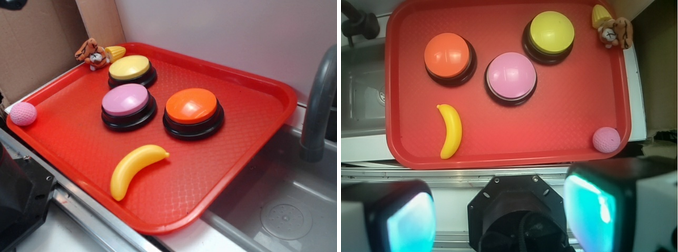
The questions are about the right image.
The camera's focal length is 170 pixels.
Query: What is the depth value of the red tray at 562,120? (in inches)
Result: 11.6 in
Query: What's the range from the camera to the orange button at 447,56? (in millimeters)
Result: 260 mm
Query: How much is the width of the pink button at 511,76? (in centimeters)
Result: 7.9 cm
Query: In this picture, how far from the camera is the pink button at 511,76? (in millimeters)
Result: 263 mm
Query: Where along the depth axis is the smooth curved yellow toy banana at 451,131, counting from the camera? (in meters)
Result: 0.271 m
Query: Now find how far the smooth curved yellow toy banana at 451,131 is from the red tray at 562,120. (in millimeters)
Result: 183 mm
